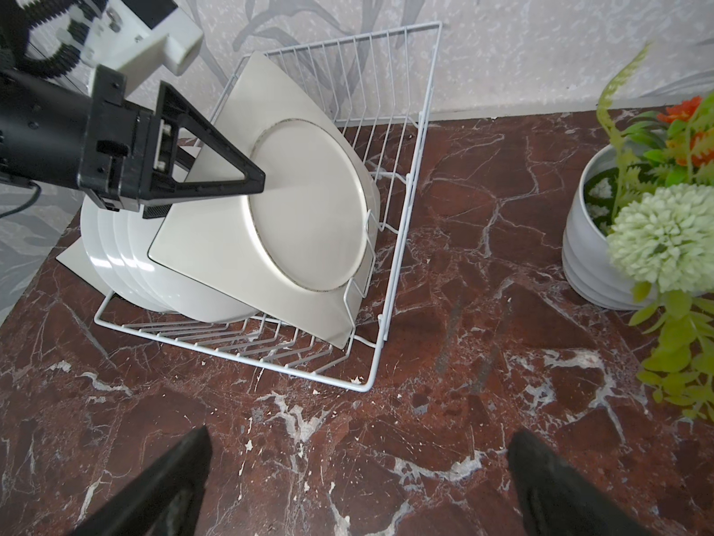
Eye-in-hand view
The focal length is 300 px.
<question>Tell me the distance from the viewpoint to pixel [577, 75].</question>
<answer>About 17.1 in.</answer>
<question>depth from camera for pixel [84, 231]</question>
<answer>About 12.8 in.</answer>
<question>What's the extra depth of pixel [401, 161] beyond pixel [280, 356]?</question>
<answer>About 3.5 in.</answer>
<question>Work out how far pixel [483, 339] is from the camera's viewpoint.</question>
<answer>About 13.1 in.</answer>
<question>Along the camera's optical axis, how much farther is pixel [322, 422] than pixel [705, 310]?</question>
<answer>About 6.0 in.</answer>
